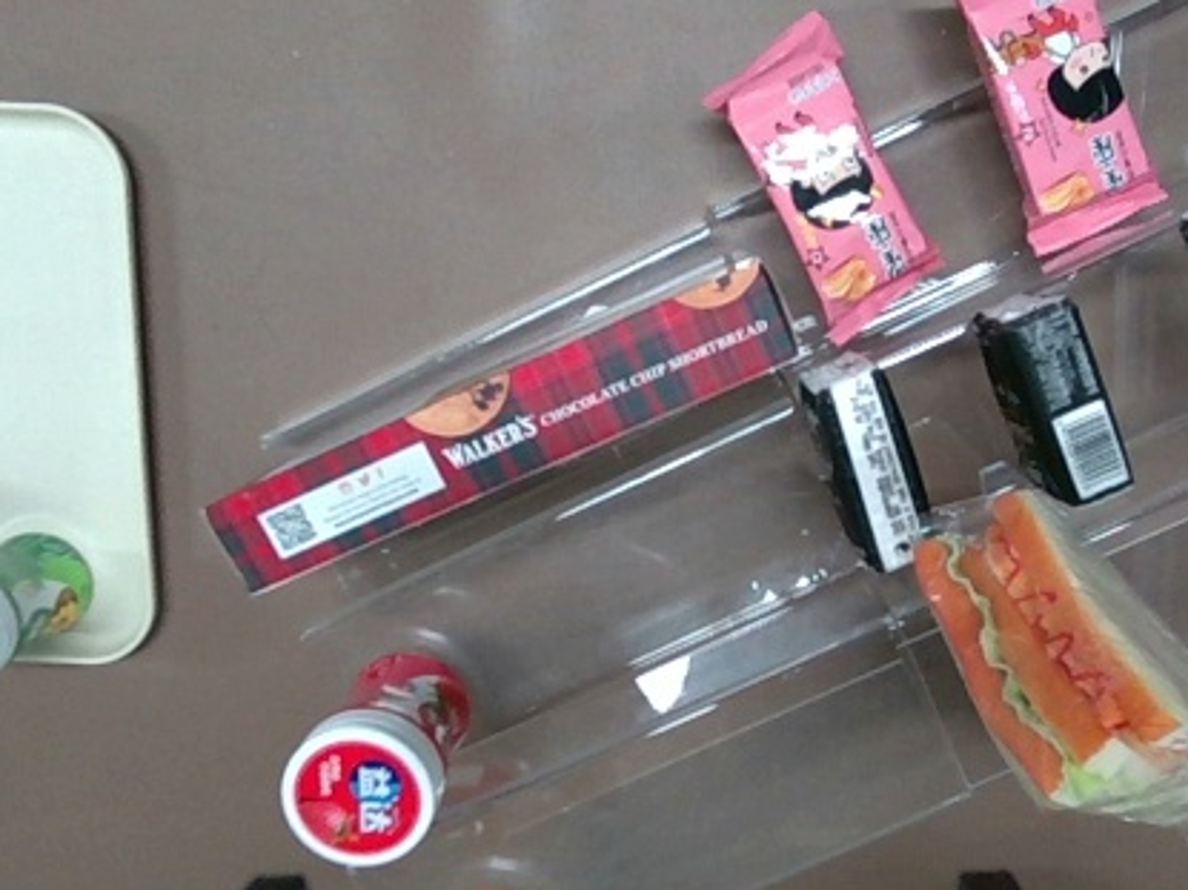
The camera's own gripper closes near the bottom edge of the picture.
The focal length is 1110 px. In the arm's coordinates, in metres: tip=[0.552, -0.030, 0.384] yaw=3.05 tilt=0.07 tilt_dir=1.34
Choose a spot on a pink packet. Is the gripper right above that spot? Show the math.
Pink packet: at (794, 110)
Where the gripper would land: (704, 459)
Error right in the picture ≈ 0.041 m
Error up in the picture ≈ 0.150 m
Picture right, in the arm's axes = (cos(yaw), sin(yaw)) = (cos(3.05), sin(3.05)) = (-0.996, 0.091)
Picture up, in the arm's axes = (-sin(yaw), cos(yaw)) = (-0.091, -0.996)
Move = error right * picture right + error up * picture up = 0.041 * (-0.996, 0.091) + 0.150 * (-0.091, -0.996) = (-0.054, -0.146) m
New position = tip + move = (0.552, -0.030) + (-0.054, -0.146) = (0.498, -0.176) m
Length of the move = sqrt((-0.054)^2 + (-0.146)^2) = 0.156 m
Lined up (within 0.02 m)? 0.156 >= 0.02, so no
